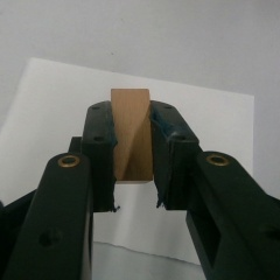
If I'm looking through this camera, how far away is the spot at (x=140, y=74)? 16.7 cm
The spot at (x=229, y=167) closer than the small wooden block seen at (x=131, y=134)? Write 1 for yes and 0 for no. 1
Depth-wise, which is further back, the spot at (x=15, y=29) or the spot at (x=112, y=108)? the spot at (x=15, y=29)
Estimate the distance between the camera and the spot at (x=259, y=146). 15.8 cm
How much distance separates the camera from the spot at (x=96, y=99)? 15.9 cm
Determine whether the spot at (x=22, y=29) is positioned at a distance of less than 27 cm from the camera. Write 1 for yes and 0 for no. 1
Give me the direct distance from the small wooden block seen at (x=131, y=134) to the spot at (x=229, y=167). 4.1 cm
